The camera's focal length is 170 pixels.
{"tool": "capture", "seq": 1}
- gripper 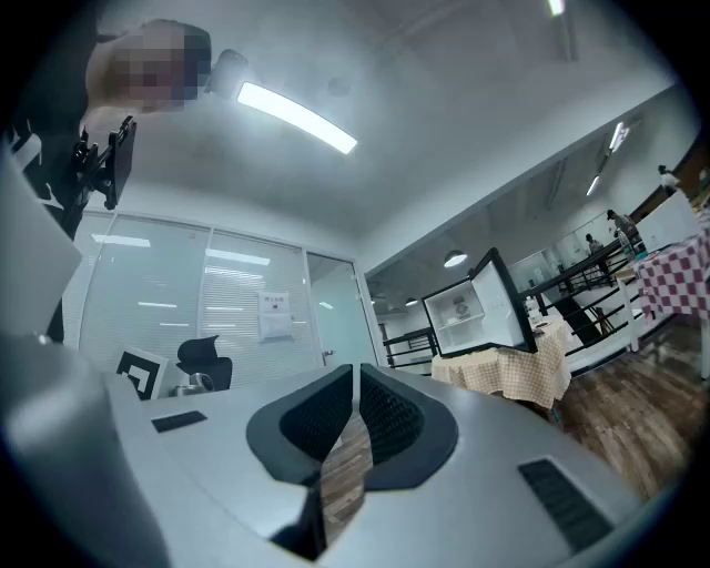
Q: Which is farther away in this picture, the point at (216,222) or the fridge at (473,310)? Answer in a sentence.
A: Comparing how far the point at (216,222) and the fridge at (473,310) are from the camera, the farther is the point at (216,222).
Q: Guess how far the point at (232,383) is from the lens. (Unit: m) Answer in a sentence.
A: The point at (232,383) is at a depth of 1.1 m.
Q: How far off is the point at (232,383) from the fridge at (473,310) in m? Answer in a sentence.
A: A straight line from the fridge at (473,310) to the point at (232,383) would be 2.0 m long.
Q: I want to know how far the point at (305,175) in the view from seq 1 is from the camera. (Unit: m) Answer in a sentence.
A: The distance between the lens and the point at (305,175) in the view from seq 1 is 2.2 m.
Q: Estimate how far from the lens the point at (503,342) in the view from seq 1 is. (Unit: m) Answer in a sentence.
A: Looking through the camera, the point at (503,342) in the view from seq 1 is about 0.6 m away.
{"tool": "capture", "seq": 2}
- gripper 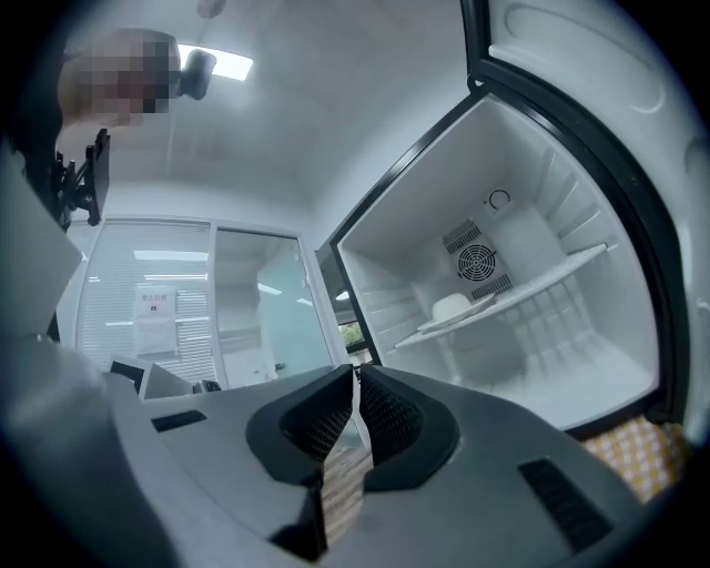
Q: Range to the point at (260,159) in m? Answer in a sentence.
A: The image puts the point at (260,159) at a depth of 1.7 m.
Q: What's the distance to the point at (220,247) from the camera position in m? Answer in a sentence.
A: Along the camera's viewing axis, the point at (220,247) is 1.3 m out.
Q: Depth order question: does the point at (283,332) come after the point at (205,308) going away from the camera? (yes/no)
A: Yes.
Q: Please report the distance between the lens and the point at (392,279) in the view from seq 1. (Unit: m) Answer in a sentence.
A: From the lens, the point at (392,279) in the view from seq 1 is about 5.0 m away.
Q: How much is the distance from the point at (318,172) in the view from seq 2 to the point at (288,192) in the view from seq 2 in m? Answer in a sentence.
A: The direct distance between the point at (318,172) in the view from seq 2 and the point at (288,192) in the view from seq 2 works out to 0.5 m.
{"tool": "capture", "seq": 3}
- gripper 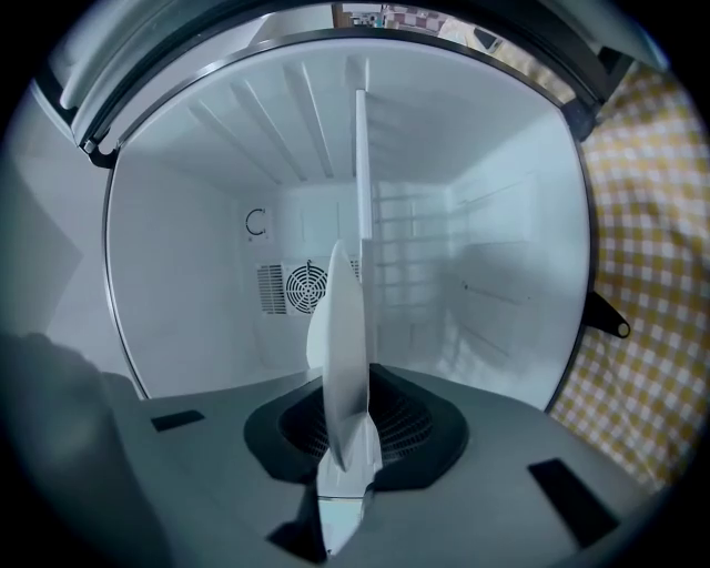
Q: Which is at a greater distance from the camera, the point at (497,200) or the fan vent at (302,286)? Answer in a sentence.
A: When the point at (497,200) and the fan vent at (302,286) are compared by camera distance, the farther is the fan vent at (302,286).
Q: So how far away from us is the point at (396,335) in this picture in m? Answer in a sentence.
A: The depth of the point at (396,335) is 0.3 m.
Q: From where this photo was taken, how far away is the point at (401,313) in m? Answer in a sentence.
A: The point at (401,313) appears at a camera distance of 0.3 m.
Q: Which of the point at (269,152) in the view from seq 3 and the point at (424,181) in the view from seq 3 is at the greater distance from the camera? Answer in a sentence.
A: Between the point at (269,152) in the view from seq 3 and the point at (424,181) in the view from seq 3, the more distant from the lens is the point at (424,181) in the view from seq 3.
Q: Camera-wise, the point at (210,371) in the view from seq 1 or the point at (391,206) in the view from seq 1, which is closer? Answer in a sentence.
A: Of the two, the point at (210,371) in the view from seq 1 and the point at (391,206) in the view from seq 1, the one nearest the camera is the point at (210,371) in the view from seq 1.
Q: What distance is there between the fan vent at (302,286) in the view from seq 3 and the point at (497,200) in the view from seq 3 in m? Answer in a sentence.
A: The 3D distance between the fan vent at (302,286) in the view from seq 3 and the point at (497,200) in the view from seq 3 comes to 0.3 m.
